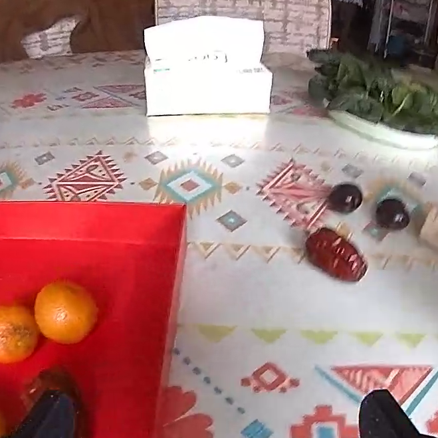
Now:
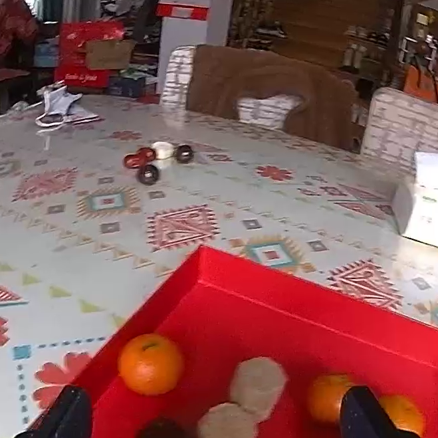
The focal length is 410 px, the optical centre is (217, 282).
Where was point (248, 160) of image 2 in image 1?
[7, 98]
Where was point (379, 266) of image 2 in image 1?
[108, 155]
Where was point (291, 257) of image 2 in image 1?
[13, 180]
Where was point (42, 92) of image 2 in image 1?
out of view
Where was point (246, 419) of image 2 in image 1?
out of view
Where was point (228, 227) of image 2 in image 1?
out of view
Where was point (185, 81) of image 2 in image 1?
out of view
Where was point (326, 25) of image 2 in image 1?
out of view
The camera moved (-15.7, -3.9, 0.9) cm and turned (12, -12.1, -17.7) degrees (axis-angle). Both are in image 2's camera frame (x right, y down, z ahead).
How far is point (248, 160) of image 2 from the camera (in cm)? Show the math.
Same point in image 1: (7, 98)
Lens distortion: too large to triangulate
Depth ≈ 57.8 cm
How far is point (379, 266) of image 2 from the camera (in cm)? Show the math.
Same point in image 1: (108, 155)
Lens distortion: too large to triangulate
Depth ≈ 39.1 cm
